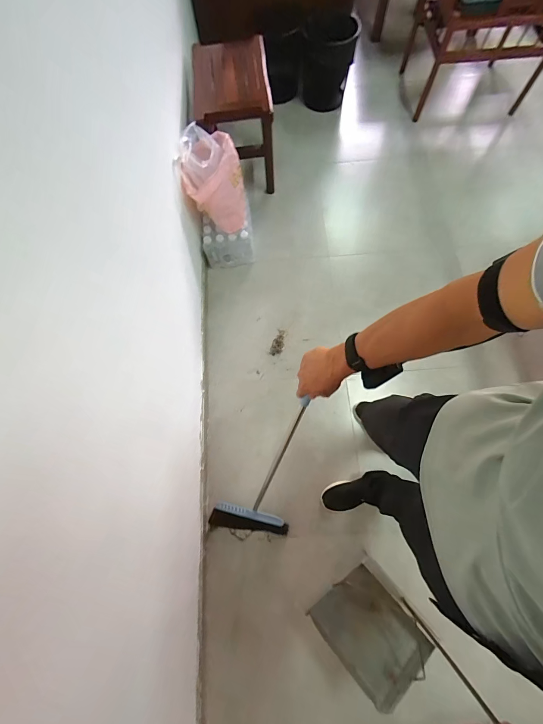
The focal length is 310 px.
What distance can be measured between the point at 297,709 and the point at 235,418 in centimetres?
96.6

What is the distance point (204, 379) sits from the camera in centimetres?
127.9

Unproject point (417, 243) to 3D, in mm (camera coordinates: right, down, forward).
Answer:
(722, -583, 1523)

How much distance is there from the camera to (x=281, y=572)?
1.13 meters

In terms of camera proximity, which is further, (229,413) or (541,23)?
(541,23)

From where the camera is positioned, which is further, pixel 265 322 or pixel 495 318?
pixel 265 322

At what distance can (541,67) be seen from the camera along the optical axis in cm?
162.6

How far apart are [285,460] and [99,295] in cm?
96.3

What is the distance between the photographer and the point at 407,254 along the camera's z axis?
5.004ft

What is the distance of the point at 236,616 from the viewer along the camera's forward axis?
1.08m

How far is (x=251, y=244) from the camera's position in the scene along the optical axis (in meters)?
1.47

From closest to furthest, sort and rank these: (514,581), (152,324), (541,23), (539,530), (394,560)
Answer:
1. (539,530)
2. (514,581)
3. (394,560)
4. (152,324)
5. (541,23)

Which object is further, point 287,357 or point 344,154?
point 344,154

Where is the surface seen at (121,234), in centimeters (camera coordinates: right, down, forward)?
(-60.2, -51.2, 124.1)

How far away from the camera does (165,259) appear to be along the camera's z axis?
1315mm

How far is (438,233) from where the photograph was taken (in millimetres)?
1517

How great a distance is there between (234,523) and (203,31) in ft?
8.01

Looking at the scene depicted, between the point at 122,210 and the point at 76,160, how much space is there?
0.679 ft

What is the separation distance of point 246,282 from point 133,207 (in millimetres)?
557

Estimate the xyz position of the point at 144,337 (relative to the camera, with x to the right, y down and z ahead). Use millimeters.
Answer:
(-506, -99, 1230)

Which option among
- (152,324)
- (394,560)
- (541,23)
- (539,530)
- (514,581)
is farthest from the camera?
(541,23)

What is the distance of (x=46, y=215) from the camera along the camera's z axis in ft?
3.73

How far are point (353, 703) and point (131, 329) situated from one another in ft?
4.91
